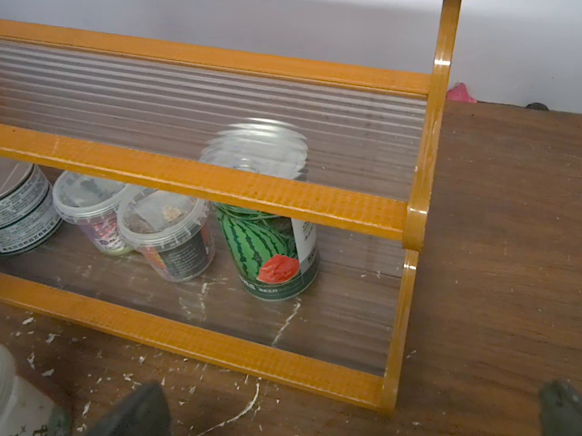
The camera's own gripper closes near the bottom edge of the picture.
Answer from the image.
how far ahead along the gripper direction is the watermelon-print can at (270, 242)
[centimeters] Tell me briefly.
=> Around 17.5 cm to go.
Is the watermelon-print can at (270, 242) sitting left or right of the fingertips? Tell me briefly.
=> Hmm, left.
